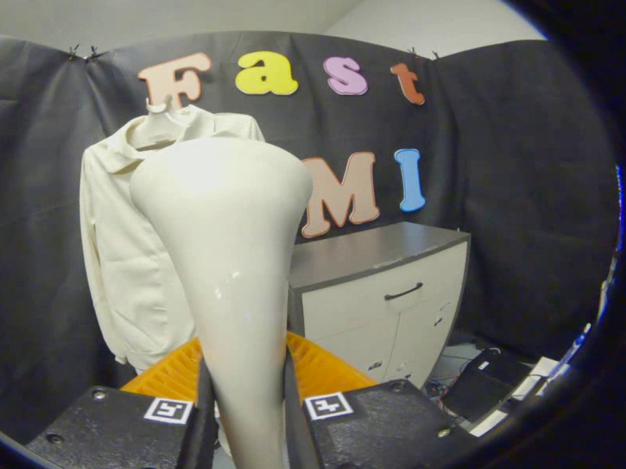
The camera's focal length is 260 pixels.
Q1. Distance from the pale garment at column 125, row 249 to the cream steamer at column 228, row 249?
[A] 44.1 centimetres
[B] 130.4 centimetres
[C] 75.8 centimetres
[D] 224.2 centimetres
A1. [A] 44.1 centimetres

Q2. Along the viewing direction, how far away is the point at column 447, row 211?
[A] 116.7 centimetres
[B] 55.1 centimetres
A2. [A] 116.7 centimetres

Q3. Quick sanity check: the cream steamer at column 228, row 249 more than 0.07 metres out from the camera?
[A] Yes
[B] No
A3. [A] Yes

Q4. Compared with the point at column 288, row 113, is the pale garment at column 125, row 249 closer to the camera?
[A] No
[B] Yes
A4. [B] Yes

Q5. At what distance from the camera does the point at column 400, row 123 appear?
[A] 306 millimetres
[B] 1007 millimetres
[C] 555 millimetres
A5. [B] 1007 millimetres

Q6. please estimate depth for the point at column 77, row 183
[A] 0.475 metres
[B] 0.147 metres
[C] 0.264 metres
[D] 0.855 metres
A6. [A] 0.475 metres

